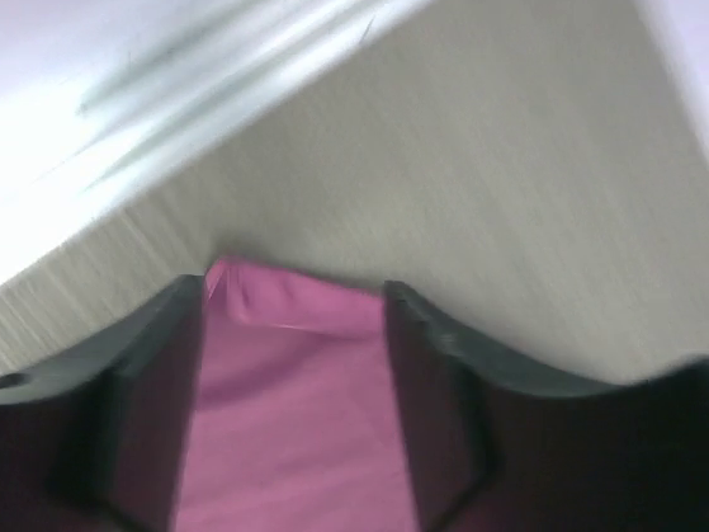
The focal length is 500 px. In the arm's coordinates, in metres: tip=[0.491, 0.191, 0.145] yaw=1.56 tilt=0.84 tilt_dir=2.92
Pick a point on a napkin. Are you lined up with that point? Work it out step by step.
Napkin: pixel (284, 432)
Going straight down, the gripper lands at: (240, 248)
Error right in the picture: about 0.025 m
Error up in the picture: about -0.109 m
Picture right, in the arm's axes = (cos(yaw), sin(yaw)) = (cos(1.56), sin(1.56)) = (0.011, 1.000)
Picture up, in the arm's axes = (-sin(yaw), cos(yaw)) = (-1.000, 0.011)
Move = error right * picture right + error up * picture up = 0.025 * (0.011, 1.000) + (-0.109) * (-1.000, 0.011) = (0.109, 0.024) m
New position = tip + move = (0.491, 0.191) + (0.109, 0.024) = (0.600, 0.215) m
Distance to move = sqrt(0.109^2 + 0.024^2) = 0.112 m
Lined up (within 0.02 m)? 0.112 >= 0.02, so no
